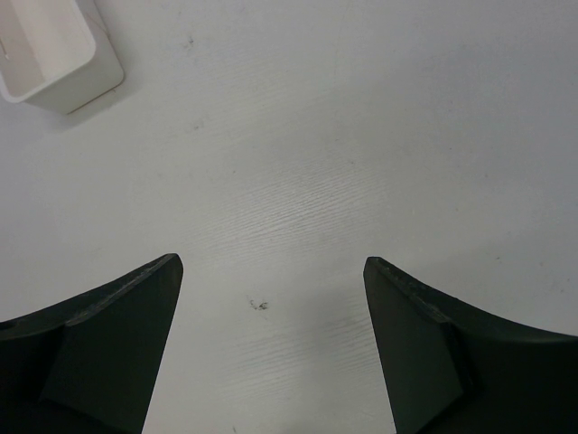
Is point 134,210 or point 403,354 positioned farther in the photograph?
point 134,210

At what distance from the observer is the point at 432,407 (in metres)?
0.085

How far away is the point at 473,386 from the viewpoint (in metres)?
0.066

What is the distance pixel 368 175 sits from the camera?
0.322 metres

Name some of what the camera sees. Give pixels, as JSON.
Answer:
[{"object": "white tray", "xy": [64, 68]}]

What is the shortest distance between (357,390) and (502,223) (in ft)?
0.632

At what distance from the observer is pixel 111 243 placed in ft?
1.153

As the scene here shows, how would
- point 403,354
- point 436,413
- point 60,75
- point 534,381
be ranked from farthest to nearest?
point 60,75 > point 403,354 > point 436,413 > point 534,381

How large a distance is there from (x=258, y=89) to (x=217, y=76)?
0.045 m

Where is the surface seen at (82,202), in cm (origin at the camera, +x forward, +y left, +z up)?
(35.9, 20.9, 2.2)

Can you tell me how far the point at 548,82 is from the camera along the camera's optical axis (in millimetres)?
306

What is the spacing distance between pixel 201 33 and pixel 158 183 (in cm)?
15.8

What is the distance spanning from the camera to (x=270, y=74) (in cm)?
34.2

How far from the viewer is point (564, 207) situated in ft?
0.974

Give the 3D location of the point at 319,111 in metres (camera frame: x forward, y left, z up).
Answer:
(0.332, -0.031, 0.105)

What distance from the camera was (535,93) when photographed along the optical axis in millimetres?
307

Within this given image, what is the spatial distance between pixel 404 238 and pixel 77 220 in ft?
1.059
